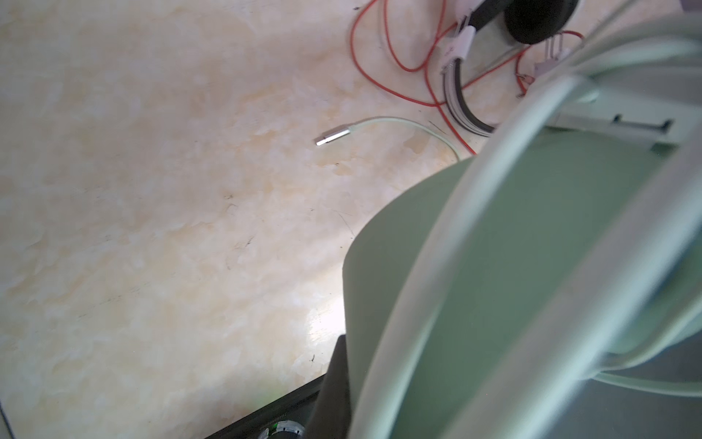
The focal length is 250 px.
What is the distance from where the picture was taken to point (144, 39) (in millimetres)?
299

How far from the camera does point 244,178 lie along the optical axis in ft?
1.017

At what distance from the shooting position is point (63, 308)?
0.275 m

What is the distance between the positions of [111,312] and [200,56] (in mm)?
303

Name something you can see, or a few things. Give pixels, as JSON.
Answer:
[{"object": "mint-green headphones", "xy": [494, 266]}]

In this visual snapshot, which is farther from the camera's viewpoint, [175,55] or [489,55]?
[489,55]

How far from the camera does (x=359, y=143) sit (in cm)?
33.4

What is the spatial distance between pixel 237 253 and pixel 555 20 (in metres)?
0.487

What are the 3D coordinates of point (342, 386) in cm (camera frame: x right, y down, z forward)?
(-0.3, 4.6, 6.7)

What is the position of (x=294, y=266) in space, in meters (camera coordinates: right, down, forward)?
(-0.078, 0.069, 0.315)

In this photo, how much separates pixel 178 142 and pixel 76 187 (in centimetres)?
11.9

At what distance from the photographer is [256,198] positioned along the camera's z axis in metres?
0.311

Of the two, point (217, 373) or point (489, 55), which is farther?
point (489, 55)

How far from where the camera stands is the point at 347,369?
7.2 cm

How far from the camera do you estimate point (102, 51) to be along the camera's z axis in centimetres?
29.1

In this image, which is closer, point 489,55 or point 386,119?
point 386,119

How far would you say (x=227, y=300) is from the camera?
11.87 inches

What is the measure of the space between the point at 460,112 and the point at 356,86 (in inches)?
5.68
